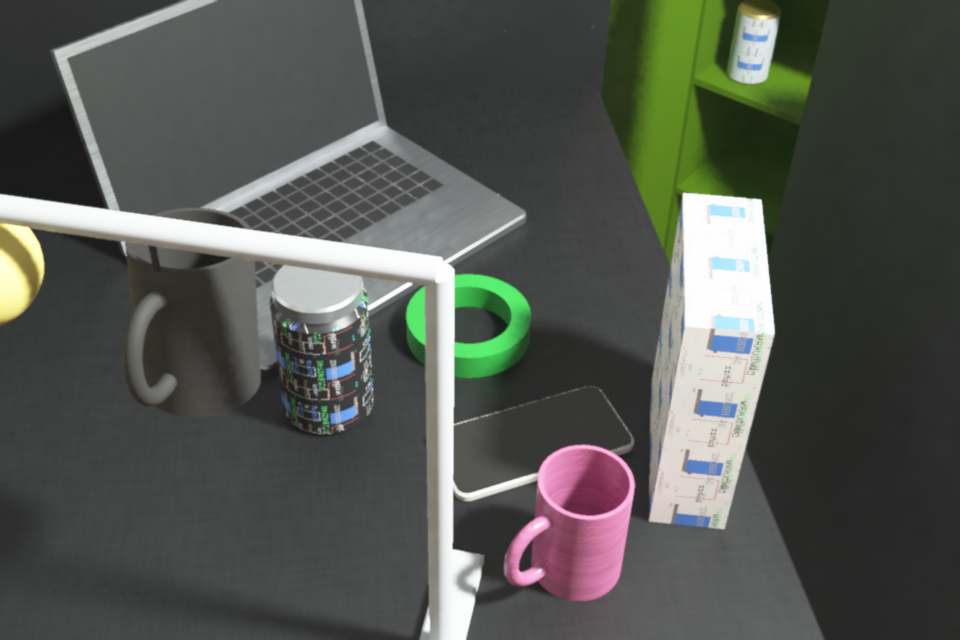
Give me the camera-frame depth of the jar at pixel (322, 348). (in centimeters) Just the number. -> 90
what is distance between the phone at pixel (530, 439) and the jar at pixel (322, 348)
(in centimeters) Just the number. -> 19
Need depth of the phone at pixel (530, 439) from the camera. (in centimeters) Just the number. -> 96
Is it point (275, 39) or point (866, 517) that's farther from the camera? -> point (866, 517)
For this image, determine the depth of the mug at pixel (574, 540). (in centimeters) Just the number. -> 81
